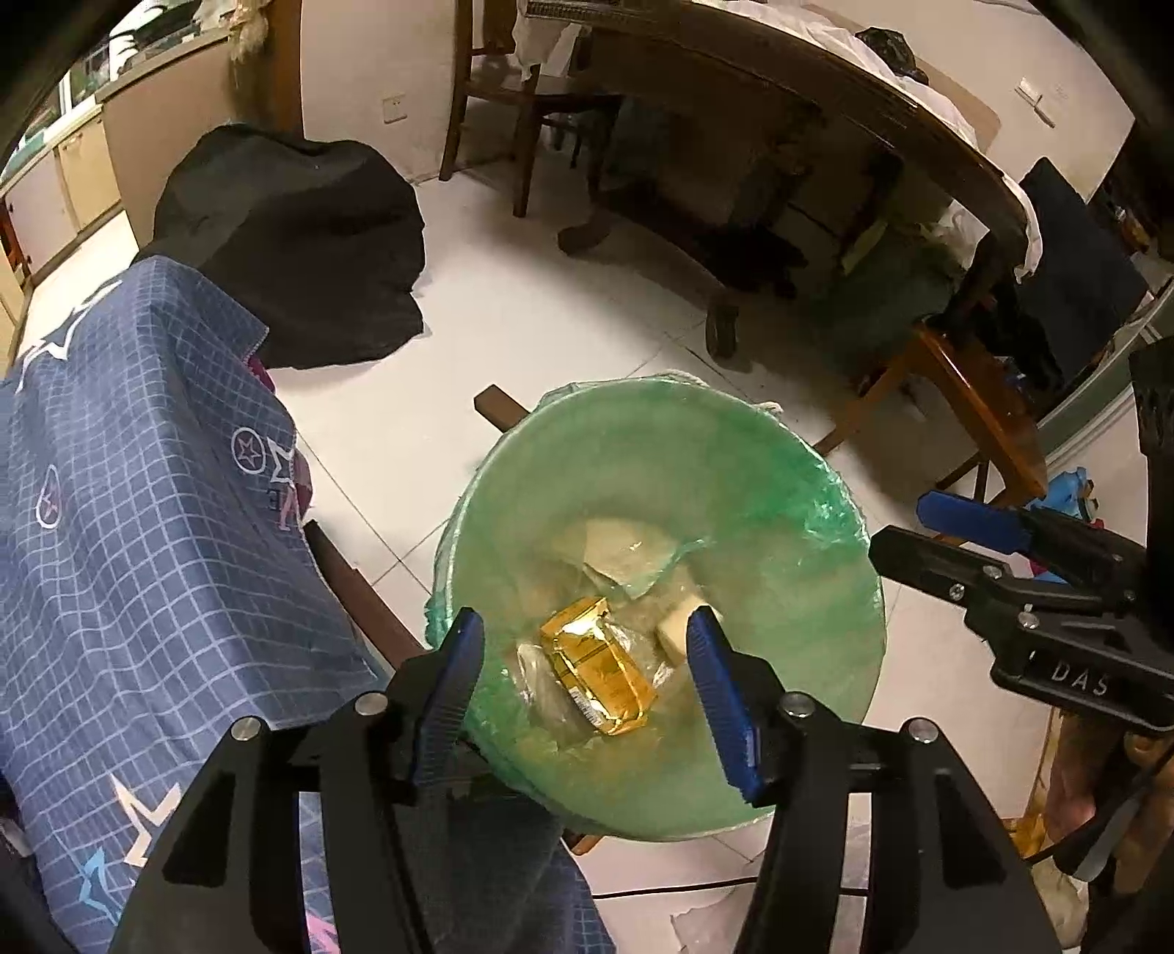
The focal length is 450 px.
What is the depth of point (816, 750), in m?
0.057
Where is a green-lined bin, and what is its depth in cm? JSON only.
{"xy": [800, 514], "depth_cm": 25.6}
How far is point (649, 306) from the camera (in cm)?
102.2
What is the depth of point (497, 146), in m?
1.245
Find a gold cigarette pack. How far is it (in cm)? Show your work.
Location: (599, 676)
Edge pixels: (564, 687), (628, 653)
Size in the image = sqrt((628 - 564)**2 + (687 - 653)**2) = 72 px
Physical size ~ 4.9 cm
Distance = focal length * physical size / size in the image = 450 * 4.9 / 72 = 30.6 cm
